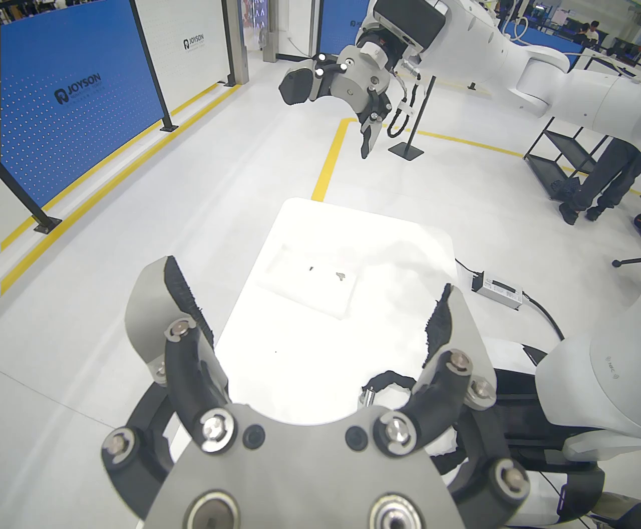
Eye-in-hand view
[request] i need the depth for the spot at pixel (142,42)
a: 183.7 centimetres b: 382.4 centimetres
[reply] a
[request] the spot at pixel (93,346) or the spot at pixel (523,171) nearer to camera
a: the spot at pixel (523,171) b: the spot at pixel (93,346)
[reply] b
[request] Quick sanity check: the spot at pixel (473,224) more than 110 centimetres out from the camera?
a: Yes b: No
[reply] a
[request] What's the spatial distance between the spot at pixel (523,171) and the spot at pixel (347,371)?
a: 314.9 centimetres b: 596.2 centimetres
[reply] a
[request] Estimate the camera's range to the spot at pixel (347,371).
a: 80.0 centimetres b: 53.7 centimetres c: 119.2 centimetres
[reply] b
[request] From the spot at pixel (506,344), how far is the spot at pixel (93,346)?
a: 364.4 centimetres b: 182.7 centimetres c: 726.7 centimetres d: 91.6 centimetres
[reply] b
